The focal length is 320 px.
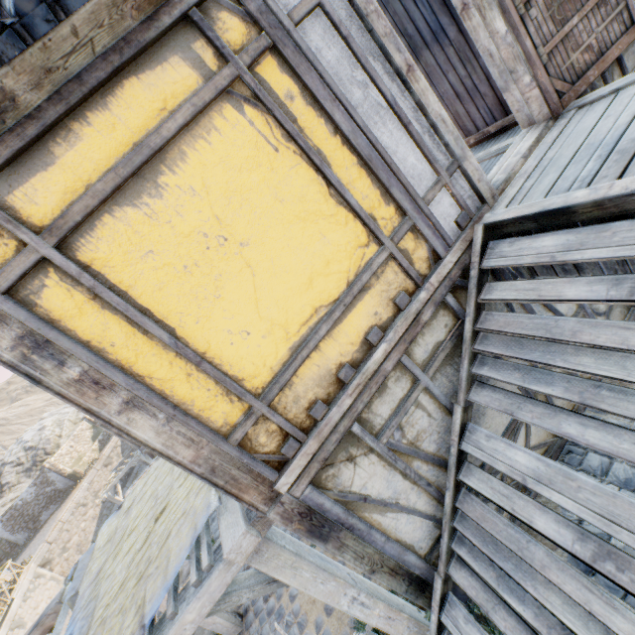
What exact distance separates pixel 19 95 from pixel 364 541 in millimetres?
4024

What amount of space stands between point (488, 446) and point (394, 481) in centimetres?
94

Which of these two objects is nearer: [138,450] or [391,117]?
[391,117]

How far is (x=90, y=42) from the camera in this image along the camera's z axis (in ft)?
5.59

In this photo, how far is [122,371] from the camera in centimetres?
215

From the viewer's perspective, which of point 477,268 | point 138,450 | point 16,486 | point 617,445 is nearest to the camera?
point 617,445

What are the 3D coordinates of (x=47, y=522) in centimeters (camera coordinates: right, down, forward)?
(-2234, 1693, 2623)

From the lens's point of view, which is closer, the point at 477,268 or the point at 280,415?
the point at 280,415

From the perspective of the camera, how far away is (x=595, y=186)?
2.31 meters

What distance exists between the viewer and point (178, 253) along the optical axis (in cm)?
223

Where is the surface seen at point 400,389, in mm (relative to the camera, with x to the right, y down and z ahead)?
(792, 688, 3037)

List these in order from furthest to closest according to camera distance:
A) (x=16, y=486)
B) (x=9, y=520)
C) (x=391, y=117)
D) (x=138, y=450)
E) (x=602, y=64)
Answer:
1. (x=16, y=486)
2. (x=9, y=520)
3. (x=138, y=450)
4. (x=602, y=64)
5. (x=391, y=117)

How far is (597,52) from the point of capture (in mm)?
3338

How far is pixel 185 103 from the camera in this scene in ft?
7.04

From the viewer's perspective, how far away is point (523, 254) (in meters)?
2.71

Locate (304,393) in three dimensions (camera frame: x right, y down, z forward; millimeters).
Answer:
(-114, 643, 2691)

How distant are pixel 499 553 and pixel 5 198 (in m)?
4.47

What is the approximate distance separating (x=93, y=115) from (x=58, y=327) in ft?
4.43

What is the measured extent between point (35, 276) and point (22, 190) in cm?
50

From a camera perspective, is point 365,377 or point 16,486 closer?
point 365,377

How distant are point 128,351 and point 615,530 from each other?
3385 millimetres

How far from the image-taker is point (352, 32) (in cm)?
259

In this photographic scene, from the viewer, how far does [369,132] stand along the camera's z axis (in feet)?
8.81
